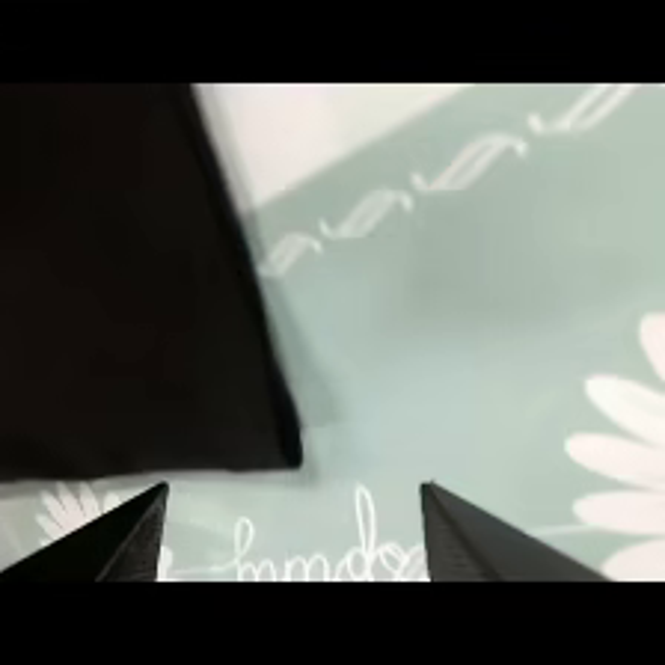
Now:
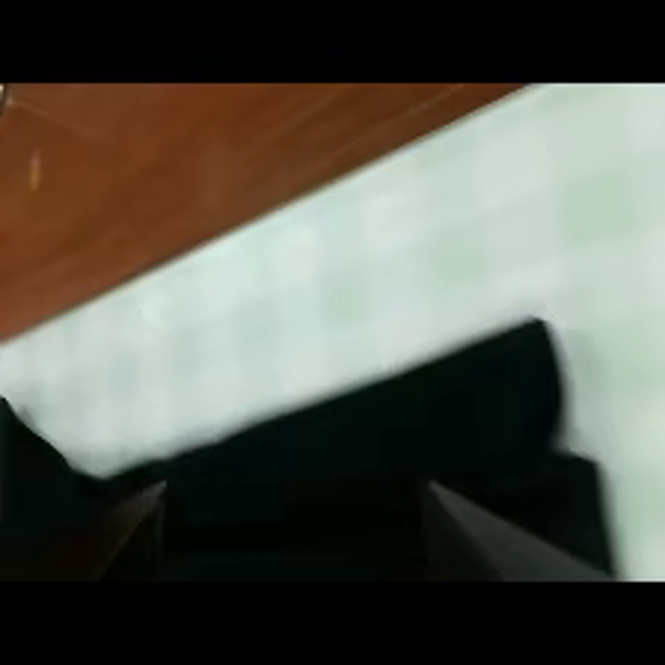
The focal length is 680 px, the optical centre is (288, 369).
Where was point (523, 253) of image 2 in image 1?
out of view
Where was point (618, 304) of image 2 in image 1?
out of view
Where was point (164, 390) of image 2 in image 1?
out of view
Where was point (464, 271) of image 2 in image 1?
out of view
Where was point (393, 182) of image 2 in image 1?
out of view
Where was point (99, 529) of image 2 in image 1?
on the gripper
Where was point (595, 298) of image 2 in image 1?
out of view
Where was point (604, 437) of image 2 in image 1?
out of view
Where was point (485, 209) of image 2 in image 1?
out of view
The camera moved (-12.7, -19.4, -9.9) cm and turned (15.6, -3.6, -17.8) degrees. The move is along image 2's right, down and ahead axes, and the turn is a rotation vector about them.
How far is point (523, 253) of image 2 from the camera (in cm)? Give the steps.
In image 1: out of view, so can't triangulate
Depth by eye ≈ 36.5 cm
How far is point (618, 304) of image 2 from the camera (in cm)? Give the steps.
In image 1: out of view, so can't triangulate
Depth by eye ≈ 33.5 cm
